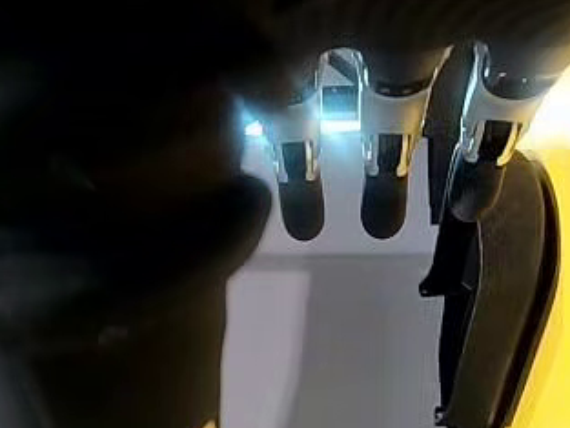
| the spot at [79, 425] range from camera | 6.1 centimeters |
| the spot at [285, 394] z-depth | 96.5 centimeters |
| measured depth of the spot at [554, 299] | 33.6 centimeters |
